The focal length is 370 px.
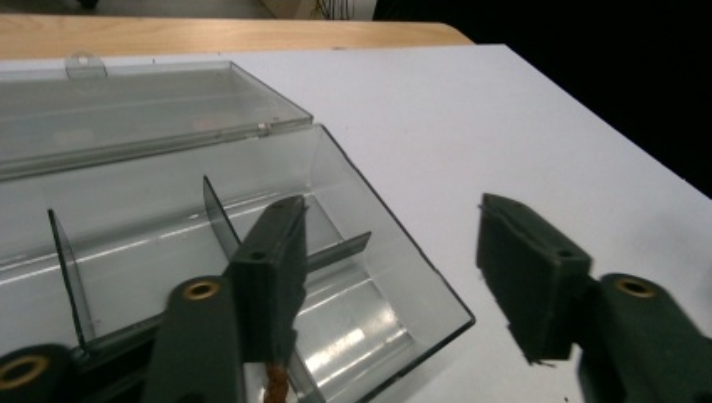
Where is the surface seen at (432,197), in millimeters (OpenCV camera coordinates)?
(52, -3, 250)

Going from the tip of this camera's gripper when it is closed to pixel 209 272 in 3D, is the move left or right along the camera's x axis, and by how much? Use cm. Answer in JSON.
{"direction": "left", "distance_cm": 7.7}

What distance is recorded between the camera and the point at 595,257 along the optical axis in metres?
0.258

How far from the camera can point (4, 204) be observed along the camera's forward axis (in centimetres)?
13.1

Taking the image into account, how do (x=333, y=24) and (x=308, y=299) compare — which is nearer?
(x=308, y=299)

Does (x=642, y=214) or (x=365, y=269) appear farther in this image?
(x=642, y=214)

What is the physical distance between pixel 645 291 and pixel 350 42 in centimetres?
40.2

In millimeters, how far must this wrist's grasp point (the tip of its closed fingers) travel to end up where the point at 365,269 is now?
82

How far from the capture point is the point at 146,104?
224mm

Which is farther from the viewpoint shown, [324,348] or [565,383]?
[565,383]

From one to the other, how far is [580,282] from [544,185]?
258 millimetres

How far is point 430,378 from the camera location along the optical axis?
6.54 inches

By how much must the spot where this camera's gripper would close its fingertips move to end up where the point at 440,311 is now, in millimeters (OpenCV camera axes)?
(26, 38, 38)

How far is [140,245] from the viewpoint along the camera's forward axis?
6.49 inches

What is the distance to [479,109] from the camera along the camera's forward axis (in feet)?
1.165

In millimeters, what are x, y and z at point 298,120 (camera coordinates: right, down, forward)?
(-31, -43, 192)

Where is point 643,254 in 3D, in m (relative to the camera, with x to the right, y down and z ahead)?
(0.221, 0.040, 0.278)

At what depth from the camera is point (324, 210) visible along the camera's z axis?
0.689ft

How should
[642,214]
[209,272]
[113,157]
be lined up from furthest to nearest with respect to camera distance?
[642,214], [209,272], [113,157]

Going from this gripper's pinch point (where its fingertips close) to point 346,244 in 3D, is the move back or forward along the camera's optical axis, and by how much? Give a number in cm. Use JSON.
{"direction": "forward", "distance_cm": 6.1}

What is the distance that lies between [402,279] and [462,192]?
118 millimetres

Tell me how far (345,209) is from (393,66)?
22.4 cm

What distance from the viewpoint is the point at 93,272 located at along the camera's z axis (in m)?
0.151

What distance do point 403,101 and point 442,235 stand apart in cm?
14.5

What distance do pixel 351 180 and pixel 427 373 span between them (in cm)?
9.7

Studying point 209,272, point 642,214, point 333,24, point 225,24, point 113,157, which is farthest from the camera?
point 333,24

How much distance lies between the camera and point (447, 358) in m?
0.175
